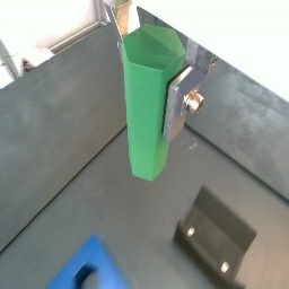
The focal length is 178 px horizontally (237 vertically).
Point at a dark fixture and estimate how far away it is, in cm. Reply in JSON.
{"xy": [214, 235], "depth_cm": 36.5}
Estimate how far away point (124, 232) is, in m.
0.380
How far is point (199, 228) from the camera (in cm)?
37.2
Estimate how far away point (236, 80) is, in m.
0.447
